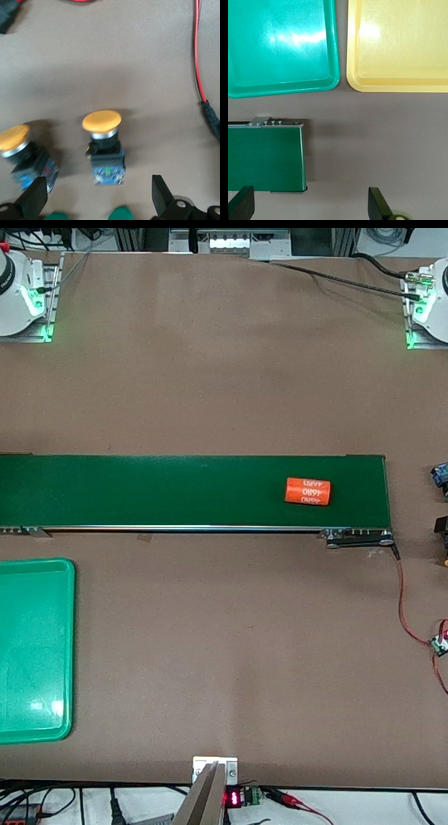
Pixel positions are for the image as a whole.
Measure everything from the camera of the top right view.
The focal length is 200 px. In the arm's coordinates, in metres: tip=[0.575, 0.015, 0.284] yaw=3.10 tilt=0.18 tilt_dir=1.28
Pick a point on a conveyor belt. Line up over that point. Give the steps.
Conveyor belt: at (231, 159)
Going straight down, the gripper lands at: (325, 111)
Error right in the picture ≈ -0.196 m
Error up in the picture ≈ -0.086 m
Picture right, in the arm's axes = (cos(yaw), sin(yaw)) = (cos(3.10), sin(3.10)) = (-0.999, 0.042)
Picture up, in the arm's axes = (-sin(yaw), cos(yaw)) = (-0.042, -0.999)
Move = error right × picture right + error up × picture up = -0.196 × (-0.999, 0.042) + (-0.086) × (-0.042, -0.999) = (0.199, 0.078) m
Goal = tip + move = (0.575, 0.015) + (0.199, 0.078) = (0.774, 0.093) m
Length of the move = √(0.199² + 0.078²) = 0.214 m
Lined up already (within 0.02 m)? 0.214 ≥ 0.02, so no
